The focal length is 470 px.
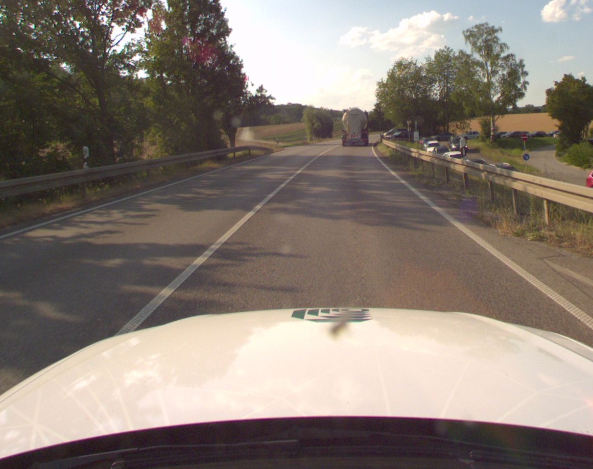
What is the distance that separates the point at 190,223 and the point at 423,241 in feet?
13.0

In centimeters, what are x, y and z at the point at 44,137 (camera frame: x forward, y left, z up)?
(1602, 834, 322)

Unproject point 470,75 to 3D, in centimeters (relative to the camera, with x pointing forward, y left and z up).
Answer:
(5740, -2251, 1993)

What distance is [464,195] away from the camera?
11084mm

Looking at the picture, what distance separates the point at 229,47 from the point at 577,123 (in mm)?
41874

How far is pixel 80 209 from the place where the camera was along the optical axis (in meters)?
10.5

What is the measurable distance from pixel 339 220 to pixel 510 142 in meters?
71.2

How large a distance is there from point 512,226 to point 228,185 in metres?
8.87

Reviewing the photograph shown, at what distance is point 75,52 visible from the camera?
1822cm

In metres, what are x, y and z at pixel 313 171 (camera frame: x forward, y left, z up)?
(17.95, -0.65, 2.36)

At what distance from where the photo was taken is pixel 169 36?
24.2 m

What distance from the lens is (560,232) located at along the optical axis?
6529 mm

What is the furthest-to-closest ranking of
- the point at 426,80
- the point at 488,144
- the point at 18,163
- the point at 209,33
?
the point at 426,80 → the point at 488,144 → the point at 209,33 → the point at 18,163

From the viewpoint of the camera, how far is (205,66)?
28.0 metres

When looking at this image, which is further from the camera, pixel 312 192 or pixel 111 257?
pixel 312 192

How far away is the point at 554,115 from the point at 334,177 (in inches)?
1921

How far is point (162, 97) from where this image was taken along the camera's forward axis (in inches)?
858

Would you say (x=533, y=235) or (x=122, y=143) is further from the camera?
(x=122, y=143)

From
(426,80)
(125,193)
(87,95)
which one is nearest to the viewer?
(125,193)

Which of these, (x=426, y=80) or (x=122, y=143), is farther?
(x=426, y=80)

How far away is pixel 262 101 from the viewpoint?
58.5 metres

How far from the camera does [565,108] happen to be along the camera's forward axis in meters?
51.9

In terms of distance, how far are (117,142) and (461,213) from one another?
15204mm
